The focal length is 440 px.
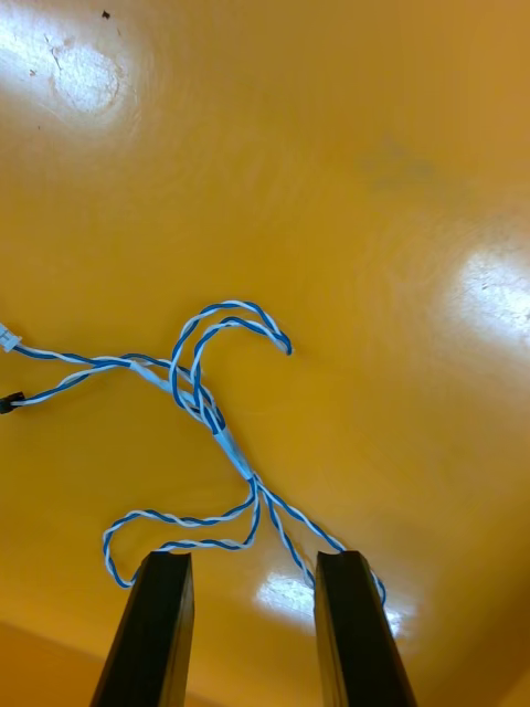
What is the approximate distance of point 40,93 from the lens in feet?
0.386

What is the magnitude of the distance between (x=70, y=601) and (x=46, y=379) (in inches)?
3.41

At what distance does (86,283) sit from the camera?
0.131 meters

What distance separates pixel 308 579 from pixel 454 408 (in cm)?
7.9

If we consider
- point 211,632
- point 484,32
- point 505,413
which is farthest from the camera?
point 211,632

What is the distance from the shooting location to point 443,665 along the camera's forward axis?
0.541 feet

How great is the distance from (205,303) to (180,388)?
2.8cm

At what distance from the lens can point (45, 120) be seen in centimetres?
11.9

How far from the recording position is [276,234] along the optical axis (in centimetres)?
12.7

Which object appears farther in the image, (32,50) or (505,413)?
(505,413)

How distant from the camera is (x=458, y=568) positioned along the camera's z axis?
0.508 ft

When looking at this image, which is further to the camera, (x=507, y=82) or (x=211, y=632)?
(x=211, y=632)

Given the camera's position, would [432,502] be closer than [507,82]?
No

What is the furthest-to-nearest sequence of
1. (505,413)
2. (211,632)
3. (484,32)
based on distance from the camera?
1. (211,632)
2. (505,413)
3. (484,32)

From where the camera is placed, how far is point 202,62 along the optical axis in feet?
0.379

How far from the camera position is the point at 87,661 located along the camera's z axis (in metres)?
0.162

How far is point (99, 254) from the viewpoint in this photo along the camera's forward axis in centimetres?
12.9

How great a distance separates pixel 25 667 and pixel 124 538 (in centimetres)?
6.0

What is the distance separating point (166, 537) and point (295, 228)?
0.113m

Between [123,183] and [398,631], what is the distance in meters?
0.182

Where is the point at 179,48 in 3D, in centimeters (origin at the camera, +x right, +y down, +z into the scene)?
(-2.0, -8.1, 11.5)

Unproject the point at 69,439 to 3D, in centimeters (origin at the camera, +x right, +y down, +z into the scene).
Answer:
(-6.2, 2.8, 14.3)

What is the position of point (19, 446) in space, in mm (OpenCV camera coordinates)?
(-79, 31, 144)
